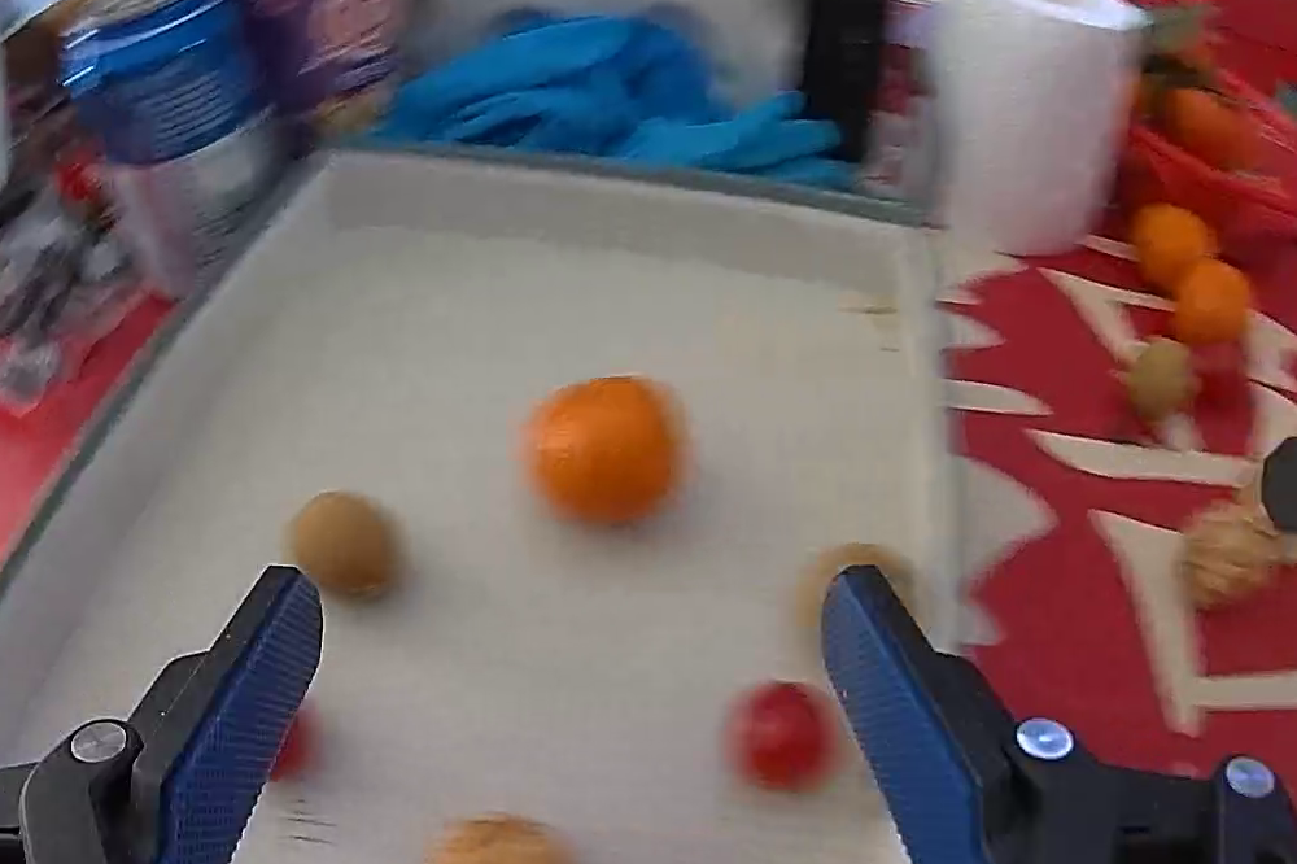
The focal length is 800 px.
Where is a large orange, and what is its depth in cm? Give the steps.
Location: (599, 443)
Endpoints: (528, 459), (681, 443)
Span in pixels = √((681 − 528)² + (459 − 443)²) = 154 px
Real span ≈ 3.5 cm
Depth = focal length × real span / span in pixels = 800 × 3.5 / 154 = 18.2 cm
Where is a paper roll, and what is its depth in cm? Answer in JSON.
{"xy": [1031, 49], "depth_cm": 21.8}
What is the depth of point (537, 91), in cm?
27.5
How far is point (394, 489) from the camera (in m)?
0.206
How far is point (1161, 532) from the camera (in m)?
0.183
